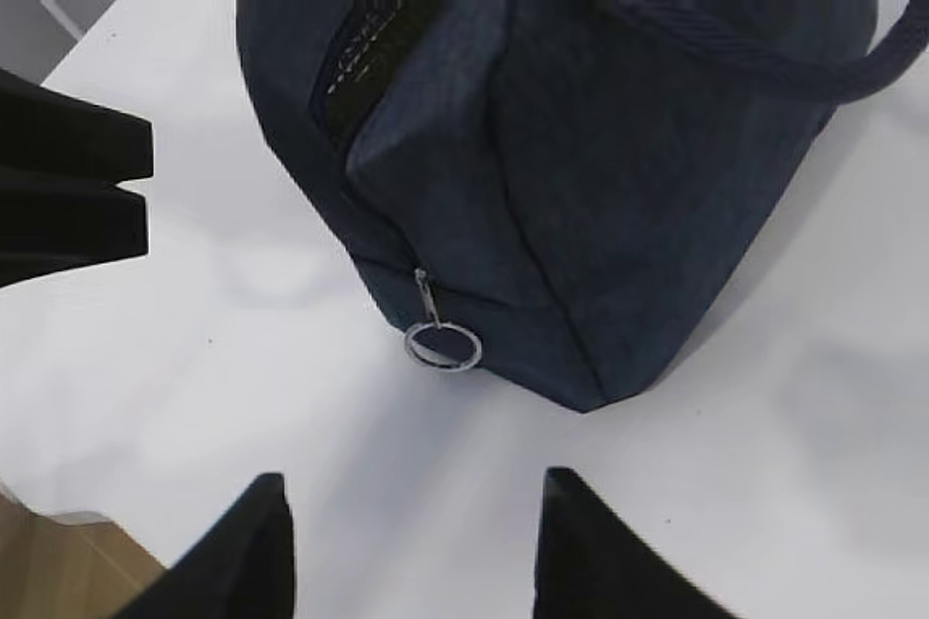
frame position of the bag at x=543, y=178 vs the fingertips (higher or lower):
Higher.
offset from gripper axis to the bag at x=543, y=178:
Right 4 cm, up 3 cm.
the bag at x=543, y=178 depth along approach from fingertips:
11 cm.
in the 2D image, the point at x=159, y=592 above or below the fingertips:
Below.
